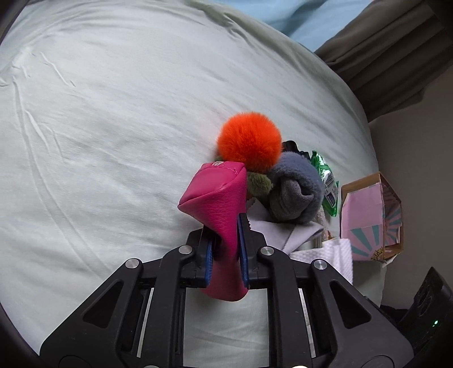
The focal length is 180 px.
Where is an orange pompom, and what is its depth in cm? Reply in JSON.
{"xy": [249, 138], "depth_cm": 16.9}
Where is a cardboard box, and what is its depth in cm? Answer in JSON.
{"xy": [371, 211], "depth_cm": 24.1}
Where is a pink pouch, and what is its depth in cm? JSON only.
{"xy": [214, 196], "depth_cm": 8.4}
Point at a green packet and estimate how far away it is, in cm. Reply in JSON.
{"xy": [331, 194], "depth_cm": 25.5}
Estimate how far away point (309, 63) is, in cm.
42.7
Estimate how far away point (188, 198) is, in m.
0.09
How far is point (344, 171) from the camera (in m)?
0.36
